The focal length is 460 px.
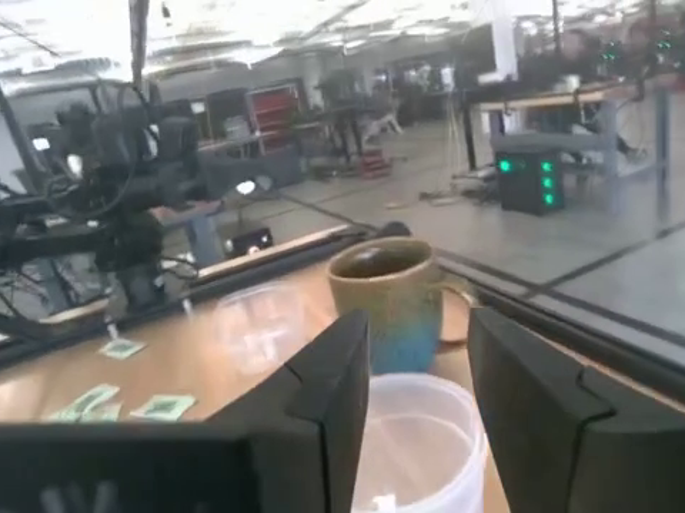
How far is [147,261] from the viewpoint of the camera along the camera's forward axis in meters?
0.722

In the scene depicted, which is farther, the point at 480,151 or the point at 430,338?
the point at 480,151

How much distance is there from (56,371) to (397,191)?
394.3cm

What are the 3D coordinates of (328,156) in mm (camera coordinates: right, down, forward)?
(-120, -971, 4496)

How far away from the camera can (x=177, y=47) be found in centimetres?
416.3

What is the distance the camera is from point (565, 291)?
2.288 metres

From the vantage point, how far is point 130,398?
0.518m

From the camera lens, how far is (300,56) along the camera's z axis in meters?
4.242

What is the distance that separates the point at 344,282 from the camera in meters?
0.389

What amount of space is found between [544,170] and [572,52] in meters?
0.879

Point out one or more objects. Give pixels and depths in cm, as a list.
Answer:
- cup (404, 438): 29.4 cm
- mug (388, 302): 38.1 cm

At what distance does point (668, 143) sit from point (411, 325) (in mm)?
3287

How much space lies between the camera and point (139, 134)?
2.098 feet

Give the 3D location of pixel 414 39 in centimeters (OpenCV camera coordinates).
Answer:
(64.7, -193.5, 406.1)

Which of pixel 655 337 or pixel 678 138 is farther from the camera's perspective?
pixel 678 138

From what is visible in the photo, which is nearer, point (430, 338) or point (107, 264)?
point (430, 338)

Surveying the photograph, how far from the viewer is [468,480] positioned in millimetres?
205

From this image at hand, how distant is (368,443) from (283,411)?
0.254 meters
